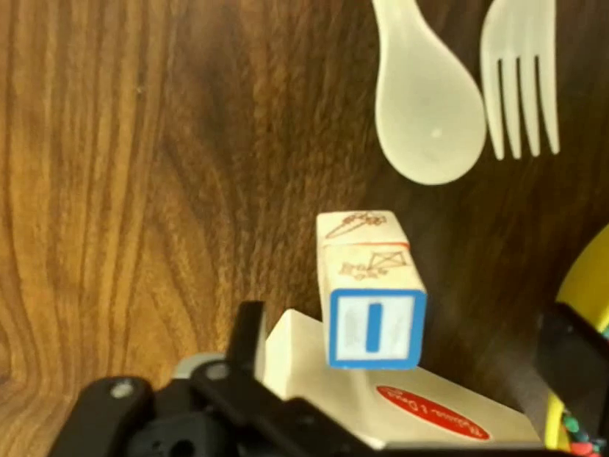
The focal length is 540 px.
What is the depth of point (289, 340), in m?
0.209
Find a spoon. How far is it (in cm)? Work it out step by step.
Position in the image: (427, 107)
Opposite edges: (376, 93), (478, 91)
Apparent size = sqrt((478 - 376)^2 + (93 - 91)^2) = 102 px
Physical size ≈ 3.5 cm
Depth = focal length * physical size / apparent size = 540 * 3.5 / 102 = 18.5 cm
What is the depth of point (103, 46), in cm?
18.0
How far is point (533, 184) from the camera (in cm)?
20.7
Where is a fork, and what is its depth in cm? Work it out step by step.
Position in the image: (519, 31)
Opposite edges: (482, 80), (555, 78)
Apparent size = sqrt((555 - 482)^2 + (80 - 78)^2) = 73 px
Physical size ≈ 2.5 cm
Depth = focal length * physical size / apparent size = 540 * 2.5 / 73 = 18.5 cm
